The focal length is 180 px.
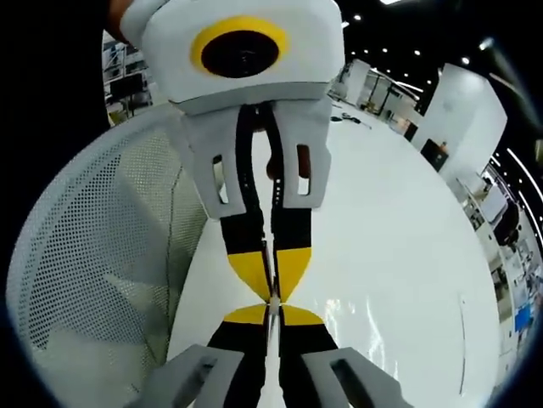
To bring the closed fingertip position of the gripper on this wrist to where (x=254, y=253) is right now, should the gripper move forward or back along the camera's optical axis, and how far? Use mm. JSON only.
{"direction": "back", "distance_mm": 19}

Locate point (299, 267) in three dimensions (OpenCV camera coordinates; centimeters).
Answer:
(1.7, 3.1, 11.0)

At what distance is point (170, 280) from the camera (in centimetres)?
18.1

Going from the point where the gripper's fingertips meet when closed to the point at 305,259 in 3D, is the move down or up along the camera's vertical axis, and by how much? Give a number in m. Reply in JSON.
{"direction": "up", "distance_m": 0.029}

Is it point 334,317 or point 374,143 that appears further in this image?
point 374,143

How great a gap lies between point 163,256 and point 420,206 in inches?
25.00

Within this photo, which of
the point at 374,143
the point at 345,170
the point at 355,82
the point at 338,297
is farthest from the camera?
the point at 355,82

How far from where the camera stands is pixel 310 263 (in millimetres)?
228

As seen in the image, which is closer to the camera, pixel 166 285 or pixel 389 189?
pixel 166 285

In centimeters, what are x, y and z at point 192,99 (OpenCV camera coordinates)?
(-3.5, -5.2, 6.0)

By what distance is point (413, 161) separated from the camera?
2.324ft

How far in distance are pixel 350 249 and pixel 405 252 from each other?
0.465 ft

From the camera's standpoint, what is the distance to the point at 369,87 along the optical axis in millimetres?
3860

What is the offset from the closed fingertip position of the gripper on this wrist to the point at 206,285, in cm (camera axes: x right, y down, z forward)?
(-8.6, 2.1, 5.6)

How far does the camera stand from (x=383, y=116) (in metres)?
4.315

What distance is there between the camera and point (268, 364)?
0.139m

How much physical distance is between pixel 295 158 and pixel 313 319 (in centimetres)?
8.8

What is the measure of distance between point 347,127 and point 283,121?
2.660 ft

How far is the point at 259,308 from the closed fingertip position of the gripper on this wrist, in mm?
36

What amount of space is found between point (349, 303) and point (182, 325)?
203 mm

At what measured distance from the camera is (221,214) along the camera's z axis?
101mm

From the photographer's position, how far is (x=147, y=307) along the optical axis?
141 mm

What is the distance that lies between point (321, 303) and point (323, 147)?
0.181 m

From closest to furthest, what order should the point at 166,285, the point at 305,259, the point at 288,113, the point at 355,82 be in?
the point at 288,113 < the point at 305,259 < the point at 166,285 < the point at 355,82

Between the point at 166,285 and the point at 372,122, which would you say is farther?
the point at 372,122

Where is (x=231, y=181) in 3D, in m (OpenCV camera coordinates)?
(-0.022, -0.020, 0.094)

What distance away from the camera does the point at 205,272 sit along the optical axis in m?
0.193
